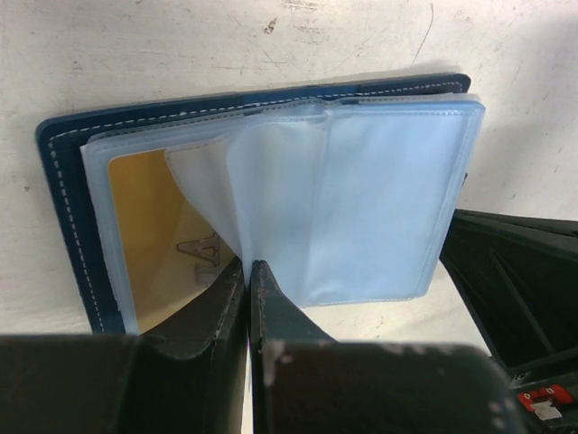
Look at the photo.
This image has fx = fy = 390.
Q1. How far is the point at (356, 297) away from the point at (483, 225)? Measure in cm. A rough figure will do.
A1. 7

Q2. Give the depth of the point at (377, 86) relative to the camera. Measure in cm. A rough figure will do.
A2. 15

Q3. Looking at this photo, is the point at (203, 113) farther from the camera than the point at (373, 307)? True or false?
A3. false

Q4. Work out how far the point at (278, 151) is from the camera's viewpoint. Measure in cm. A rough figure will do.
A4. 13

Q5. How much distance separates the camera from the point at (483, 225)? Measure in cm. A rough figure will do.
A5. 18

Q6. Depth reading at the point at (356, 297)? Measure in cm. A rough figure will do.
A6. 19

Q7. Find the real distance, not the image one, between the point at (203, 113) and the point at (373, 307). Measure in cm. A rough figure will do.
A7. 17

